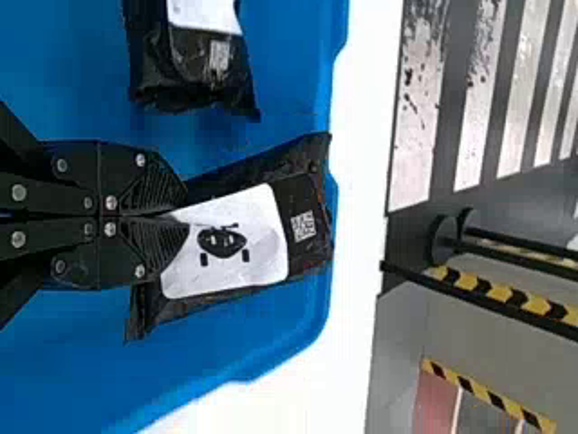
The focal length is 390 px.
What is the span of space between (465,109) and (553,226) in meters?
3.35

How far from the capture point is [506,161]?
292.3 cm

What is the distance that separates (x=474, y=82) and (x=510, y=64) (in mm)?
578

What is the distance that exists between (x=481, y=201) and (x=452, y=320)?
3.052ft

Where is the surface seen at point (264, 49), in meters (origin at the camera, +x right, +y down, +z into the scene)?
(-0.016, -0.111, 0.258)

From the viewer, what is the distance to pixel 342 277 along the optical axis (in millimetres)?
413

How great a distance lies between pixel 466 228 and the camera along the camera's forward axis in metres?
2.55

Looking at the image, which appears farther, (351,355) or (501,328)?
(501,328)

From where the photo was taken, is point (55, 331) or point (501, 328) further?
point (501, 328)

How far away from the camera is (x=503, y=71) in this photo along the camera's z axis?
249.5 cm

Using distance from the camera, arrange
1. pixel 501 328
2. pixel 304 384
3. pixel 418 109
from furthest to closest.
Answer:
pixel 501 328
pixel 418 109
pixel 304 384

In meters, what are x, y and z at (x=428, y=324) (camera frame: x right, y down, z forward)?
(0.899, 0.690, 2.455)

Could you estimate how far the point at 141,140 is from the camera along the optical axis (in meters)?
0.25

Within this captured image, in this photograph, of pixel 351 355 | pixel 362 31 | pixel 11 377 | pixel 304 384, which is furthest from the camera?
pixel 351 355

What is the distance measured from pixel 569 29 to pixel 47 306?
4396mm

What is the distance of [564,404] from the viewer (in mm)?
1925

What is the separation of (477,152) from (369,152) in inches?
95.65

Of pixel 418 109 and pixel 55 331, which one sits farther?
pixel 418 109

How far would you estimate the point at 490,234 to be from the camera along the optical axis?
8.056 feet

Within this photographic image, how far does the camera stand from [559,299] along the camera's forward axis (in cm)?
199.7

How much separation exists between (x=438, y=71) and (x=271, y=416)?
195.2cm

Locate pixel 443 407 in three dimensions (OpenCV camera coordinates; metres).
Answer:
(1.256, 1.552, 3.095)

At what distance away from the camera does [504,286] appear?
2.15 m
